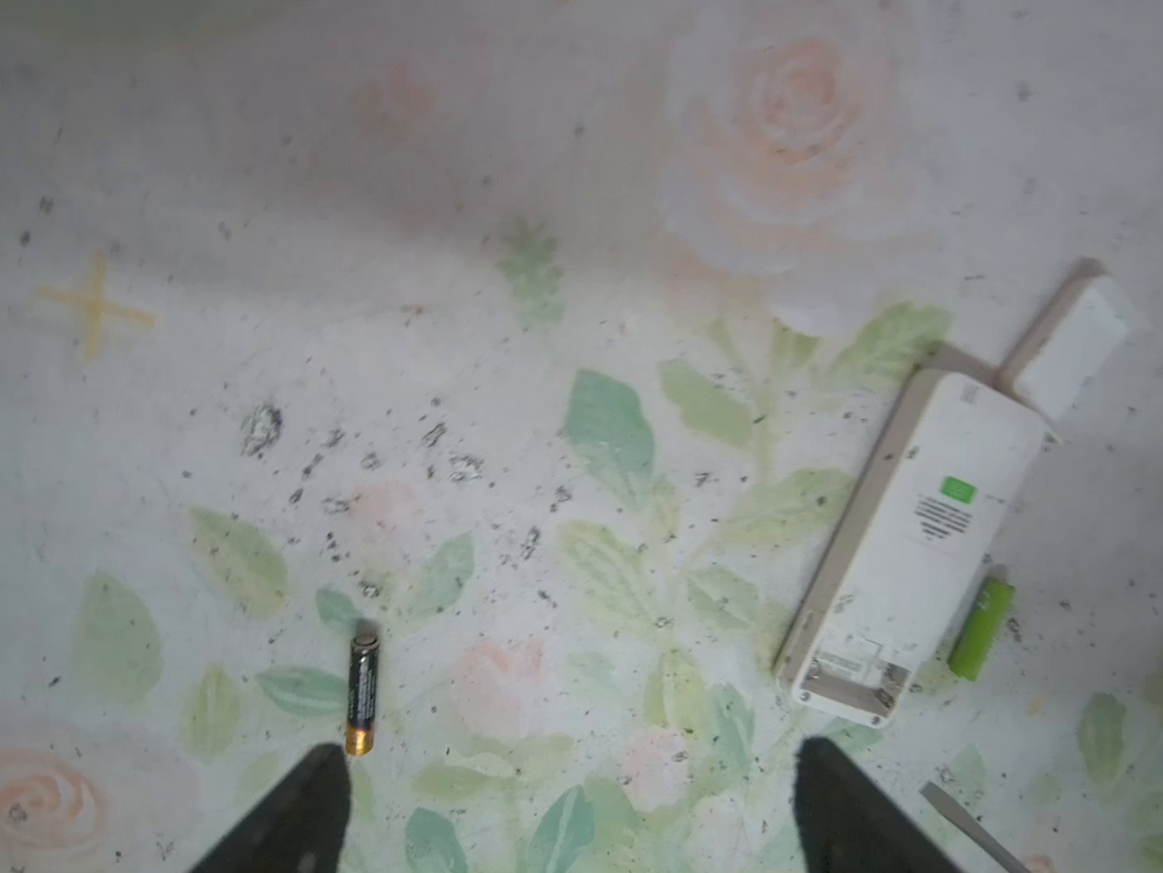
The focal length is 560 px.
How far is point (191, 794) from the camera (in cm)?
21.5
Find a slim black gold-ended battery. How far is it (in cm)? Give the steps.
Position in the image: (363, 694)
Endpoints: (358, 756), (367, 619)
Apparent size = sqrt((367 - 358)^2 + (756 - 619)^2) = 137 px
True size: about 5.2 cm
Depth = focal length * true size / apparent size = 560 * 5.2 / 137 = 21.3 cm
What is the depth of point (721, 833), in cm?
25.4
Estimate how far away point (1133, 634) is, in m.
0.27
